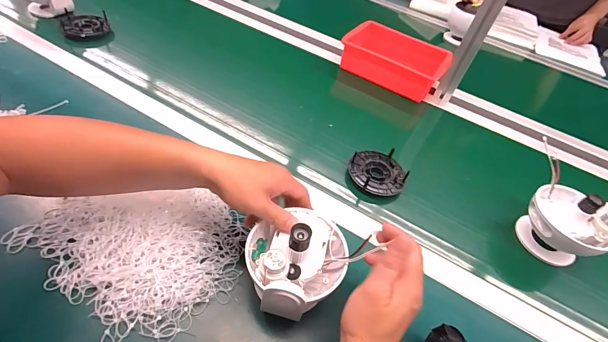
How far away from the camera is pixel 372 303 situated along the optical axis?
292mm

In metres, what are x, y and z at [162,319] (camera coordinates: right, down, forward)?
(-0.160, 0.168, 0.365)

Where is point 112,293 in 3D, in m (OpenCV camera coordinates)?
(-0.220, 0.141, 0.370)

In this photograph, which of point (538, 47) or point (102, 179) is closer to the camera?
point (102, 179)

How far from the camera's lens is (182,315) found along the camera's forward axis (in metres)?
0.37

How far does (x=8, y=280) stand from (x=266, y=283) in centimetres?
30.7

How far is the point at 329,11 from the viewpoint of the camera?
1368 millimetres

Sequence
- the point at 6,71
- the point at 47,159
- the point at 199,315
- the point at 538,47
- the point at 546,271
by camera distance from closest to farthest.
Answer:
the point at 47,159 < the point at 199,315 < the point at 546,271 < the point at 6,71 < the point at 538,47

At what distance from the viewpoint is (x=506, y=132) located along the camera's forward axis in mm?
746

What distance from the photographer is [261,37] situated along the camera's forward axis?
34.74 inches

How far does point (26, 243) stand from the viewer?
401 mm

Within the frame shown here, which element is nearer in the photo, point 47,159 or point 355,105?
point 47,159

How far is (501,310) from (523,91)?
1.07 metres

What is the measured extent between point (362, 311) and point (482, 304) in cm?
24.9

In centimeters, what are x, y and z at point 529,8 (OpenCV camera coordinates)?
(84.2, -60.4, 120.0)

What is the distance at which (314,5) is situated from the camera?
1.36 meters

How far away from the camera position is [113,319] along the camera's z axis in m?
0.36

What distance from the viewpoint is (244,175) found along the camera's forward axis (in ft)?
1.19

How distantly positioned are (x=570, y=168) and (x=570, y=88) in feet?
2.05

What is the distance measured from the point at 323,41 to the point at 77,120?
2.309 ft

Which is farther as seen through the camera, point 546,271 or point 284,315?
point 546,271

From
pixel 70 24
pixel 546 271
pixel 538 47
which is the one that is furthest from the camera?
pixel 538 47

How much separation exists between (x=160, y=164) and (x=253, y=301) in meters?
0.20
